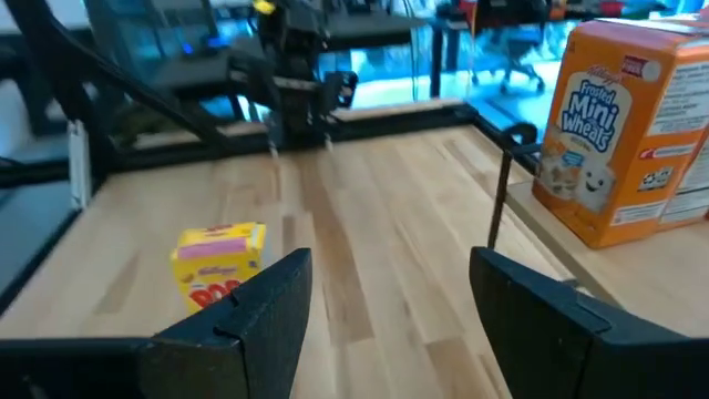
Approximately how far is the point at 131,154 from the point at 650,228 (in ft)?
2.631

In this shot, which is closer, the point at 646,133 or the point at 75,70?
the point at 646,133

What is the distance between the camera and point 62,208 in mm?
583

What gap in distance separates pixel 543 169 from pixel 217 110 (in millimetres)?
959

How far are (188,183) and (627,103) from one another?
63.1 centimetres

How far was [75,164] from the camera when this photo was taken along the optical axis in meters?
0.606

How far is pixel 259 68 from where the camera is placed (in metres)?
0.466

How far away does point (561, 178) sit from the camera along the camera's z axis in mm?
249

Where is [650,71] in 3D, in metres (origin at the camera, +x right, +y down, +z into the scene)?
(0.142, -0.063, 0.174)

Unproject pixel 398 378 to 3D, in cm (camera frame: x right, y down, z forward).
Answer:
(3.3, 16.0, 32.1)

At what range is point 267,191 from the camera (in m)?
0.595

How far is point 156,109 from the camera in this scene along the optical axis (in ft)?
2.065

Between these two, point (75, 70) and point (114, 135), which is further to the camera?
point (114, 135)

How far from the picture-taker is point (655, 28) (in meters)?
0.183

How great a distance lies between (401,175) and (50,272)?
0.516 meters

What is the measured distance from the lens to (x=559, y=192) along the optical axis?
0.253 meters

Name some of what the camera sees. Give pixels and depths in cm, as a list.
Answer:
- yellow box [219,264]: 29.5 cm
